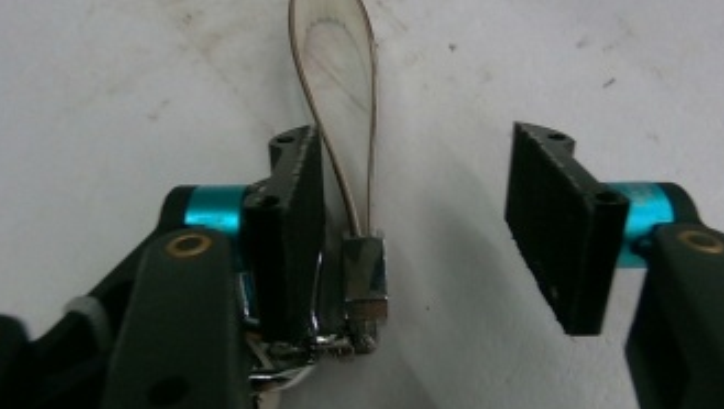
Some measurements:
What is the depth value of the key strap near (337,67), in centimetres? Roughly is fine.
13 centimetres

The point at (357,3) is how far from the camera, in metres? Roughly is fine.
0.14 metres

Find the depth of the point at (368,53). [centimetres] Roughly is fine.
13 centimetres

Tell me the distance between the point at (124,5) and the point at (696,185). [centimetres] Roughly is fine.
16 centimetres

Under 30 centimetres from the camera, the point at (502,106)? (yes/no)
yes

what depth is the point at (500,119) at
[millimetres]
124 millimetres

